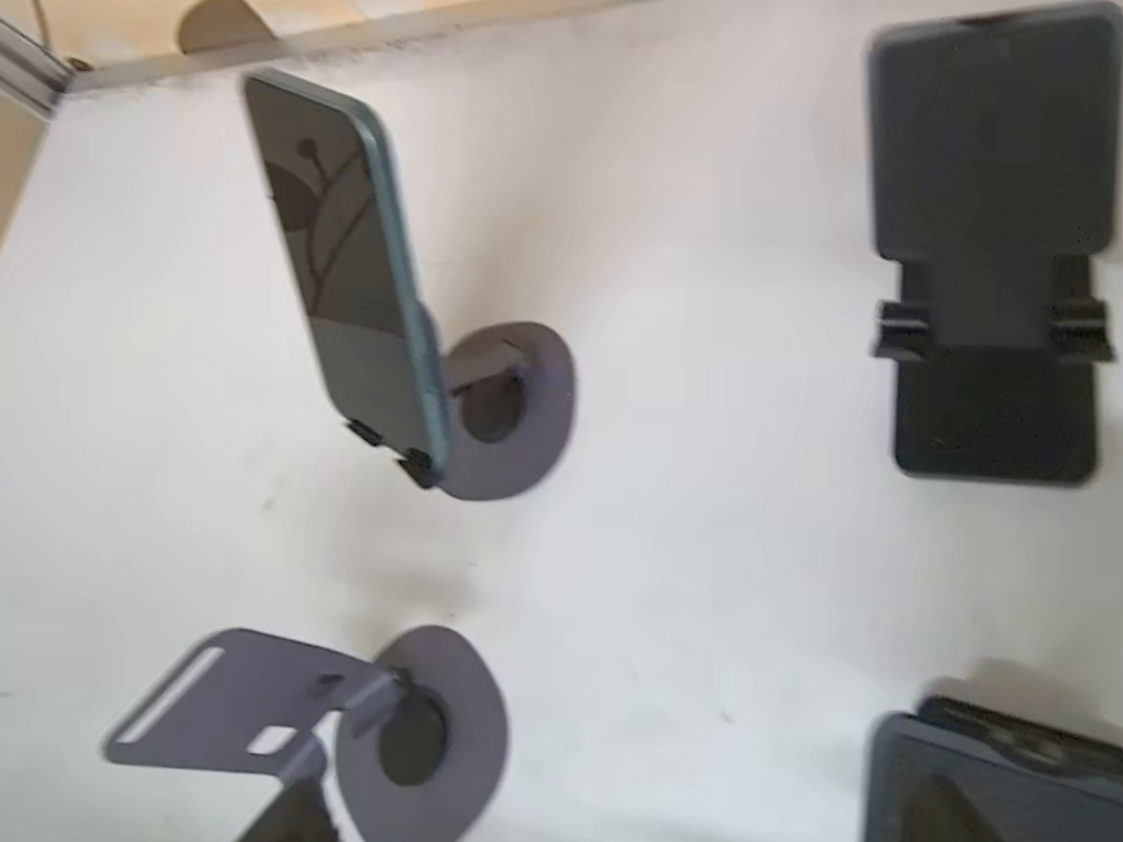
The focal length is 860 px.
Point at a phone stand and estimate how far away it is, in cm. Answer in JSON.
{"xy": [992, 93], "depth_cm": 24.6}
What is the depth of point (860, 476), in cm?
33.7
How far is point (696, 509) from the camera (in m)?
0.358
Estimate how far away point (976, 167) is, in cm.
25.6
